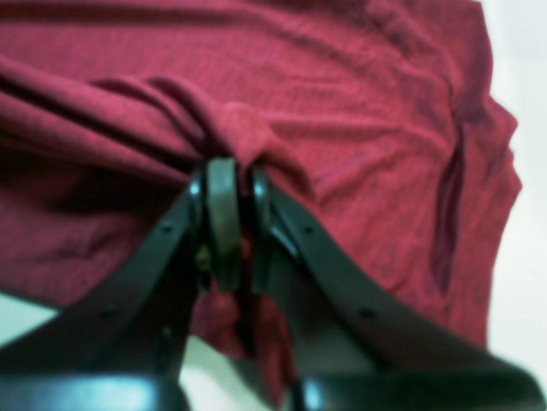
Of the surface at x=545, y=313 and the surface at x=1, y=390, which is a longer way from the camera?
The surface at x=545, y=313.
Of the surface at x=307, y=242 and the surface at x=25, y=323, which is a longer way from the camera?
The surface at x=25, y=323.
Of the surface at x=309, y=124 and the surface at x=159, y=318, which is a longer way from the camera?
The surface at x=309, y=124.
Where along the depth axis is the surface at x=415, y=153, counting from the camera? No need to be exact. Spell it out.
Seven inches.
